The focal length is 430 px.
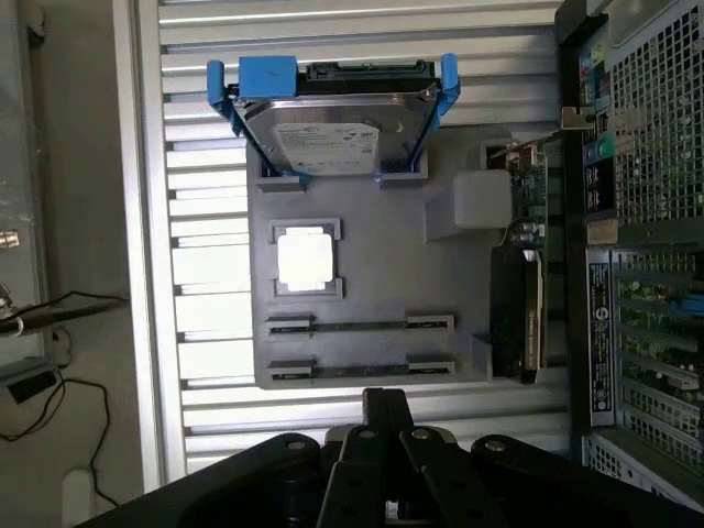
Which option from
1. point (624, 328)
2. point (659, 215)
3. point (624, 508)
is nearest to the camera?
point (624, 508)

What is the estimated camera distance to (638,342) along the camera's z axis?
31.1 centimetres

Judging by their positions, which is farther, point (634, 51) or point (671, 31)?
point (634, 51)

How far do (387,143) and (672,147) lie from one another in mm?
165

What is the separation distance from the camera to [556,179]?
35.2 cm

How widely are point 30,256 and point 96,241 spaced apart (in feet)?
0.51

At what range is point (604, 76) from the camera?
0.31 meters

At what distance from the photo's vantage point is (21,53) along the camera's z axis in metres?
1.12

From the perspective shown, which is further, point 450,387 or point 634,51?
point 450,387

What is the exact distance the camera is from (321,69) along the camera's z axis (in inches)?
7.98

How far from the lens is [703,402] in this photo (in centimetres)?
25.2

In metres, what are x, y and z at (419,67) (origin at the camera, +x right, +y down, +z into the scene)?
(0.032, -0.094, 0.202)

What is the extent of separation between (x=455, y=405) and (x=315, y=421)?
118mm

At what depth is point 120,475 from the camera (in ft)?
4.01

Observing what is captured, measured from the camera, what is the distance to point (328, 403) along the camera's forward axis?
36.1 cm

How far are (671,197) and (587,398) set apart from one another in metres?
0.17

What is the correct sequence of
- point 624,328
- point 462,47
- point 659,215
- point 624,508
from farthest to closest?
point 462,47 > point 624,328 > point 659,215 > point 624,508

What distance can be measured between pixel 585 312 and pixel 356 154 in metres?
0.22

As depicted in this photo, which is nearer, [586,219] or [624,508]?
[624,508]

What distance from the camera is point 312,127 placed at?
0.768 feet

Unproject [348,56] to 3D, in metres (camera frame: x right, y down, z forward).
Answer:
(-0.003, -0.177, 0.359)

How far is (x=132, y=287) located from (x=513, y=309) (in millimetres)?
300

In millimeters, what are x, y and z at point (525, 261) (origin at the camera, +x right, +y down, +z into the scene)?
(112, -5, 278)
